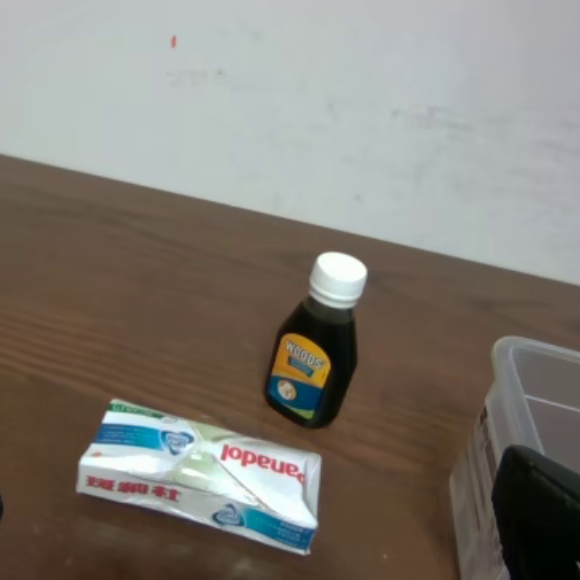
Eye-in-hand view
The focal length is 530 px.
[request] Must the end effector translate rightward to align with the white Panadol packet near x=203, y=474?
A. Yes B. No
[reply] B. No
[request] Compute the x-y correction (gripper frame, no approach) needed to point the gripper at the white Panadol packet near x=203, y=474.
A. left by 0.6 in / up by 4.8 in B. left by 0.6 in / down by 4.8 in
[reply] B. left by 0.6 in / down by 4.8 in
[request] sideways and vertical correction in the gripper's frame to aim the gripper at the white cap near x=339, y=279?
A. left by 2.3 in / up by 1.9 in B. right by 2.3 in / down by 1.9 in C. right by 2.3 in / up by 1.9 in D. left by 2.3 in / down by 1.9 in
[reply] B. right by 2.3 in / down by 1.9 in
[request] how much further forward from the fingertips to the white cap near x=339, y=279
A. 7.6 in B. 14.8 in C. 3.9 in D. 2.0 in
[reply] A. 7.6 in
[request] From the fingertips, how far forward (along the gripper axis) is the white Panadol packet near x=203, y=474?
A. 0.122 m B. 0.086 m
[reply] A. 0.122 m
